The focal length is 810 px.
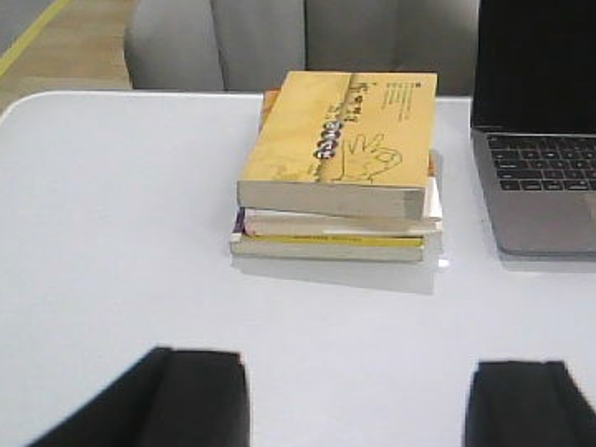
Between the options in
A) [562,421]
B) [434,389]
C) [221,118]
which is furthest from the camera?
[221,118]

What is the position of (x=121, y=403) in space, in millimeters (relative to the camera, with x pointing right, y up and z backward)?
(-21, -21, -99)

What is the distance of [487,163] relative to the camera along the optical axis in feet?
2.451

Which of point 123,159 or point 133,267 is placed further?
point 123,159

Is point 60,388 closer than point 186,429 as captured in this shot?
No

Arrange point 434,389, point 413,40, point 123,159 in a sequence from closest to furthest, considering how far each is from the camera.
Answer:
1. point 434,389
2. point 123,159
3. point 413,40

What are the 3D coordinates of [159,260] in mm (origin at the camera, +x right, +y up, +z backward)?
(-108, -29, -649)

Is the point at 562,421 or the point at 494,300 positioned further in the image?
the point at 494,300

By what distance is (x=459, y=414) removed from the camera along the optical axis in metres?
0.507

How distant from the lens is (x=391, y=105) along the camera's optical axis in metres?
0.720

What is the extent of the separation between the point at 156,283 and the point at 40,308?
0.082 meters

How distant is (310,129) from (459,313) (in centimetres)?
20.9

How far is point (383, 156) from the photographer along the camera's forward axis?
2.112 ft

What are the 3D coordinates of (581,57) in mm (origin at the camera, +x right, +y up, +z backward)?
(274, 161, -767)

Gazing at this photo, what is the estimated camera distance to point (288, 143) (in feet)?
2.208

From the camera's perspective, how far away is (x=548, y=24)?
0.756 metres

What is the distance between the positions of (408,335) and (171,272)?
19.2 cm

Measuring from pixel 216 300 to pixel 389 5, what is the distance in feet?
2.115

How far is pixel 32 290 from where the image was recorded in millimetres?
623

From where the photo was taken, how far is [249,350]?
0.563 m

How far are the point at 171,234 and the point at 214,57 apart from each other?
487mm

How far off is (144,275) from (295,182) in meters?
0.136

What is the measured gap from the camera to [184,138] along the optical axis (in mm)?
816
